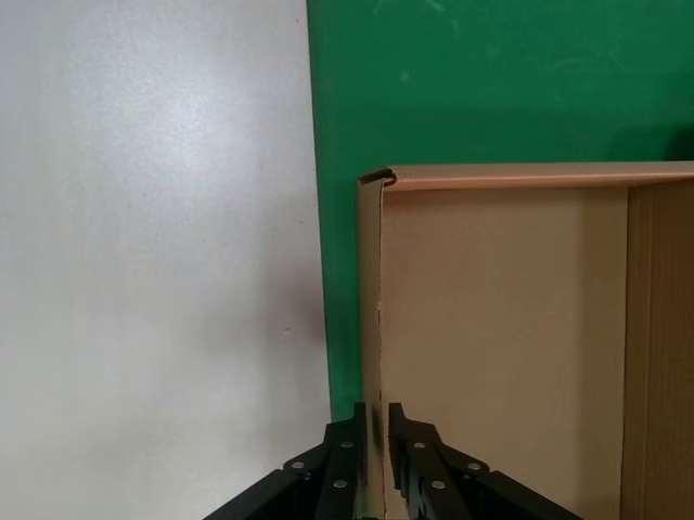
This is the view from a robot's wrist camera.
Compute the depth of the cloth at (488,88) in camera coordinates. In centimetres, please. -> 23.0
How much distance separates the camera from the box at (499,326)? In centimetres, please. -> 22.2
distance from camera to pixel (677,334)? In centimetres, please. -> 21.3
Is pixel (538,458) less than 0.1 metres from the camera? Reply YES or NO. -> NO
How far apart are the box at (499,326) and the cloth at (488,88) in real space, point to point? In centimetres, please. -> 12.9
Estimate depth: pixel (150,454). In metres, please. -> 0.222
